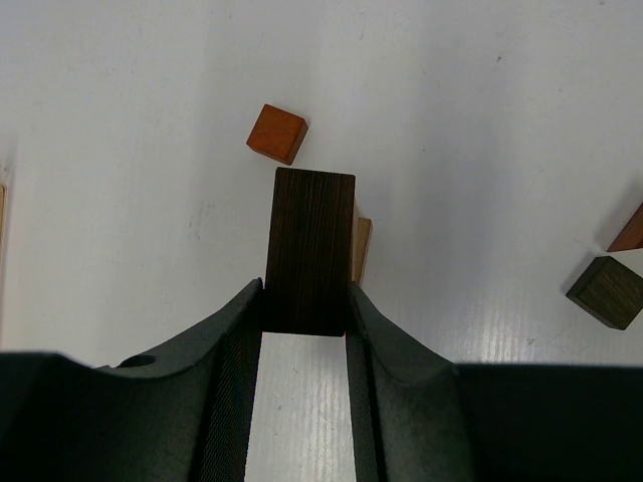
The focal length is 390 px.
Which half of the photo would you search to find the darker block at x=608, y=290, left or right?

right

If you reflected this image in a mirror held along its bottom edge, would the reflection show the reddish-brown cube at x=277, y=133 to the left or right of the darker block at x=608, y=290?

left

